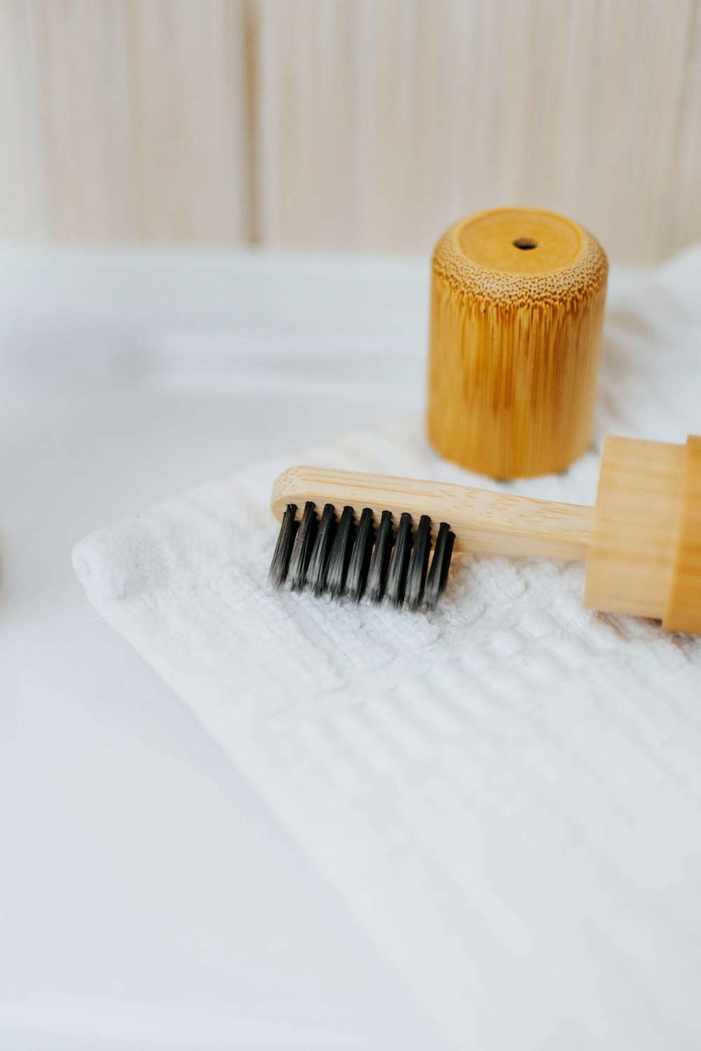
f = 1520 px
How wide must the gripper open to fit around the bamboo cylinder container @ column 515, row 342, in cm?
2.7 centimetres.
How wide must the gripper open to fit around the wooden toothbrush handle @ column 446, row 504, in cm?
1.0 centimetres.
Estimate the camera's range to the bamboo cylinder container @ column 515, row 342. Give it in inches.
9.3 inches.
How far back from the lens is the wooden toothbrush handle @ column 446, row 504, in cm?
23.2 centimetres.
